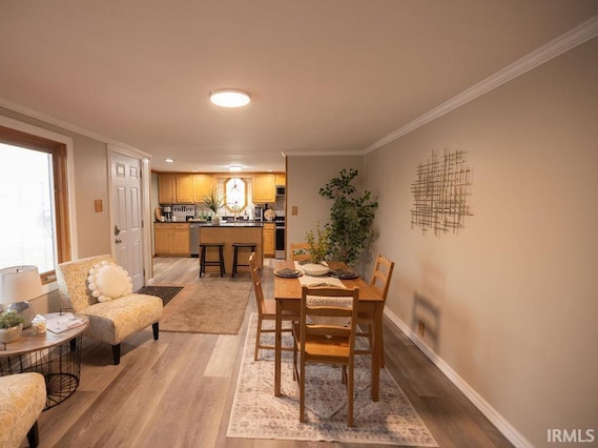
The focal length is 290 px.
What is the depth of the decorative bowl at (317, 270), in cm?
263.9
